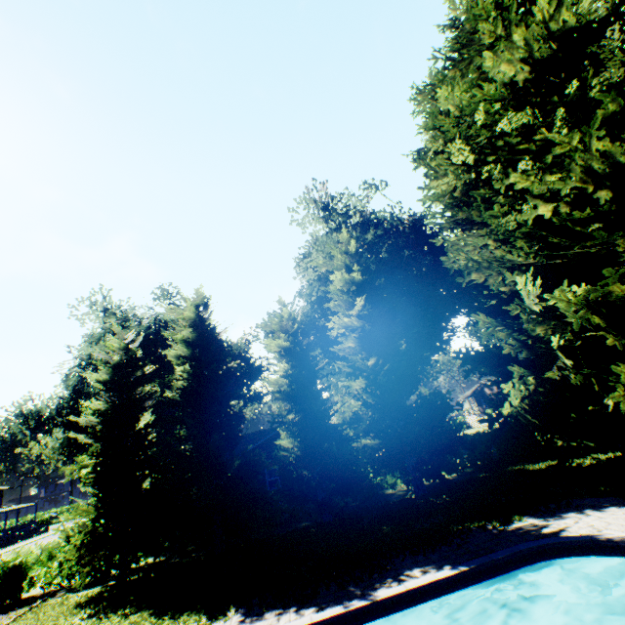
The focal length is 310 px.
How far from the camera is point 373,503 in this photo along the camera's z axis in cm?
1741

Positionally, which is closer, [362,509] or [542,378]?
[542,378]

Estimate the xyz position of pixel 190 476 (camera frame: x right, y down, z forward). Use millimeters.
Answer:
(-5945, 7999, 15281)

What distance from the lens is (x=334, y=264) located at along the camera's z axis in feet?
70.0

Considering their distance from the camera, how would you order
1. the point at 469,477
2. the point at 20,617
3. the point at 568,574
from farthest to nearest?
1. the point at 469,477
2. the point at 20,617
3. the point at 568,574

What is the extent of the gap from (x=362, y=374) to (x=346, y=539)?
860 centimetres

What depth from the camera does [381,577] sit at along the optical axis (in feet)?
29.2

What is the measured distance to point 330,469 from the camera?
15.4m

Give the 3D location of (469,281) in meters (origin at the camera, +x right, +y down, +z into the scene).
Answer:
(8.46, -1.66, 16.86)

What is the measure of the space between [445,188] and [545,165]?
19.7ft

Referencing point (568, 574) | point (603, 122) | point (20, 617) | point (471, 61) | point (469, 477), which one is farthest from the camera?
point (469, 477)

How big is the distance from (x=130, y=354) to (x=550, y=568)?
1861 centimetres

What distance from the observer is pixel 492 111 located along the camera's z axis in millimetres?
14625

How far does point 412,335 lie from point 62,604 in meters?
26.1

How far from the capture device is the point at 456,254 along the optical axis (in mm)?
15414

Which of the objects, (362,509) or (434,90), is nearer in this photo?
(362,509)

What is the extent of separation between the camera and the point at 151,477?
14.9 metres

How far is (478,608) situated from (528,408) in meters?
8.04

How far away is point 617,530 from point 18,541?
62072mm

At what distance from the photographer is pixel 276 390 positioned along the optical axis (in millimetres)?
18297

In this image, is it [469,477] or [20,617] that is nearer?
[20,617]

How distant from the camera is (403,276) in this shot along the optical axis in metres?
32.4

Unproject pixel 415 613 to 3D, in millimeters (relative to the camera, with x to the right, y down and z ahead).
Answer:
(2574, 7528, 7809)
